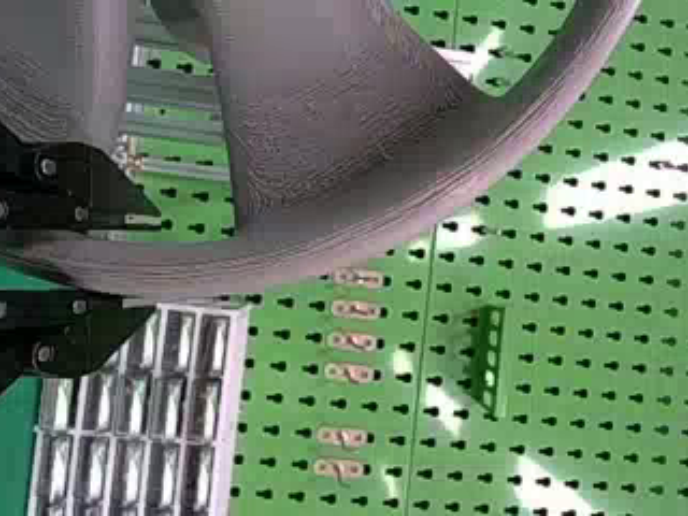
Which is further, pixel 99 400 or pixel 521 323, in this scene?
pixel 521 323

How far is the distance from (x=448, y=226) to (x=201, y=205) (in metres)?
0.38

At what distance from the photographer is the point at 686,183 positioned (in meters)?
0.75

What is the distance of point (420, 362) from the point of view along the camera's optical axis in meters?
0.69

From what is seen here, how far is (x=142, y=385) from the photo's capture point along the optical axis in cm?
51.7

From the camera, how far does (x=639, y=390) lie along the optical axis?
0.72 meters

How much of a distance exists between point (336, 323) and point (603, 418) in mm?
444

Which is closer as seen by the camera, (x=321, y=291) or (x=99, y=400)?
(x=99, y=400)

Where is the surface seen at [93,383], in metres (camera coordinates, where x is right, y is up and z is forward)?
(-0.287, -0.144, 0.526)

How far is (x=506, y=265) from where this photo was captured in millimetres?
720

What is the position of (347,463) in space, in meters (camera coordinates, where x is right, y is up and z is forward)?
(0.004, -0.302, 0.676)

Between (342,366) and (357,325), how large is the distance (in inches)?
2.49

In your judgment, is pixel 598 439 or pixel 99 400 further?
pixel 598 439

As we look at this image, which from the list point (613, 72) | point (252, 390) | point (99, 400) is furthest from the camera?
point (613, 72)

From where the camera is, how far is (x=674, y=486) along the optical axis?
0.72m

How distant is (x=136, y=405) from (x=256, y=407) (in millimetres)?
196

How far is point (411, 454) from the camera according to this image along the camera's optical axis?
2.246 ft

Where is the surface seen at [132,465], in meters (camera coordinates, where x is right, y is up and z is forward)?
(-0.241, -0.237, 0.522)

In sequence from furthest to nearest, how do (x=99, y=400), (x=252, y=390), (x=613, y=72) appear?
(x=613, y=72)
(x=252, y=390)
(x=99, y=400)

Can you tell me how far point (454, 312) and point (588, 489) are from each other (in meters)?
0.35

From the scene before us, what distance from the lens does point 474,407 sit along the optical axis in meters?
0.70

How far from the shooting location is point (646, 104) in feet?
2.46

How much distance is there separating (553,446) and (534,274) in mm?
267
